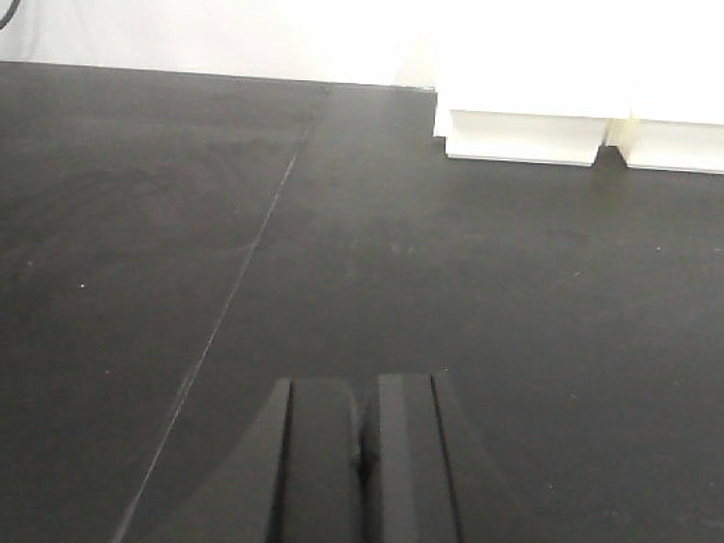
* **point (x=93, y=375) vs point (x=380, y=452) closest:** Point (x=380, y=452).
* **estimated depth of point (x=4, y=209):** 48.8 centimeters.
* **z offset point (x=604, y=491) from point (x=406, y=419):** 19.5 centimeters.
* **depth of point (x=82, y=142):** 59.6 centimeters.
